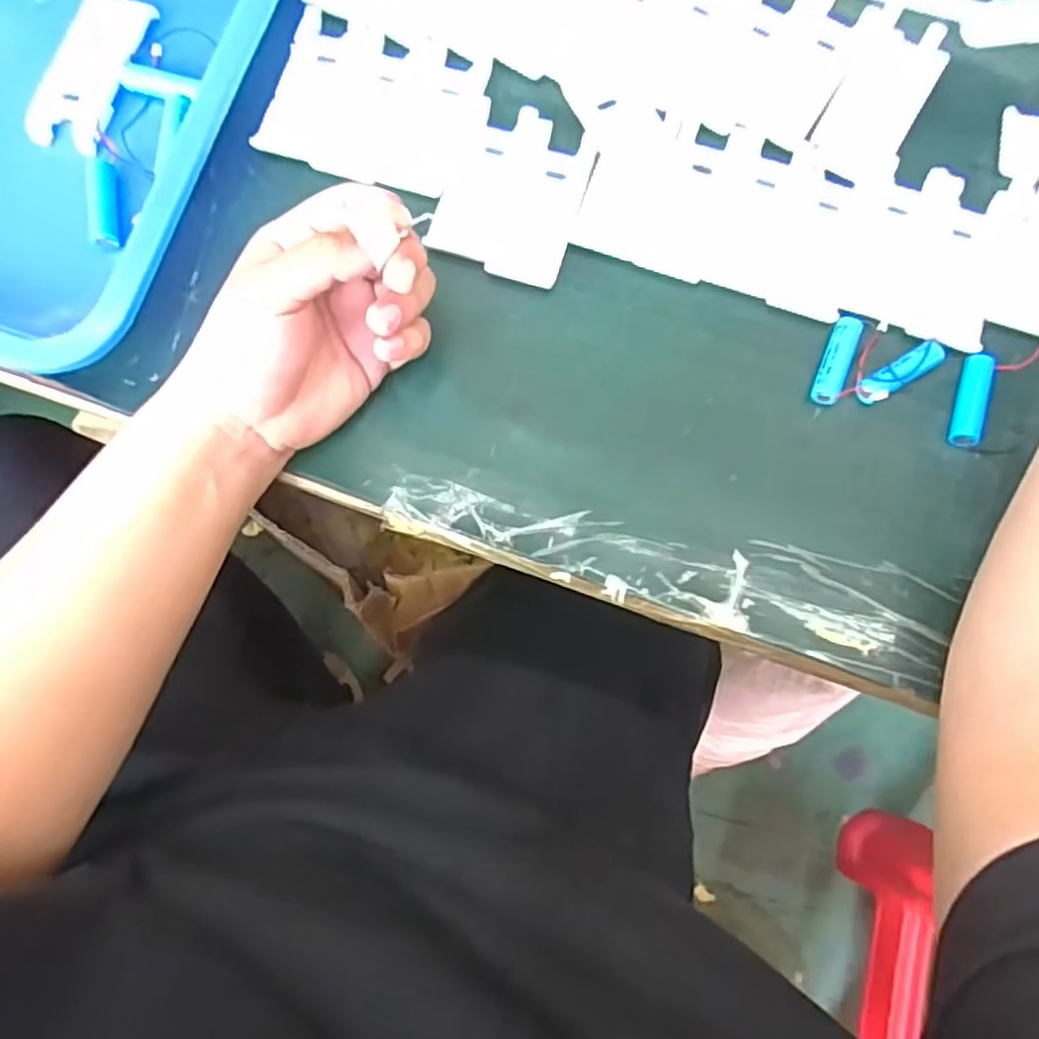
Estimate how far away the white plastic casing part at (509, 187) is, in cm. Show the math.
Opposite edges: (546, 118), (487, 272)
Actual span ≈ 9.5 cm
Apparent span = √((546 - 487)² + (272 - 118)²) = 165 px
Focal length ≈ 730 px
Depth = focal length · actual span / apparent span = 730 · 9.5 / 165 = 42.0 cm
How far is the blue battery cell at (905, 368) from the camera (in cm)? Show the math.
Opposite edges: (857, 399), (943, 347)
Actual span ≈ 5.5 cm
Apparent span = √((943 - 857)² + (399 - 347)²) = 100 px
Depth = focal length · actual span / apparent span = 730 · 5.5 / 100 = 40.1 cm
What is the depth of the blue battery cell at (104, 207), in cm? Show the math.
Opposite edges: (100, 155), (105, 247)
Actual span ≈ 5.2 cm
Apparent span = √((105 - 100)² + (247 - 155)²) = 92 px
Depth = focal length · actual span / apparent span = 730 · 5.2 / 92 = 41.3 cm
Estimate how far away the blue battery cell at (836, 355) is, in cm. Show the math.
Opposite edges: (853, 316), (821, 407)
Actual span ≈ 5.3 cm
Apparent span = √((853 - 821)² + (407 - 316)²) = 96 px
Depth = focal length · actual span / apparent span = 730 · 5.3 / 96 = 40.3 cm
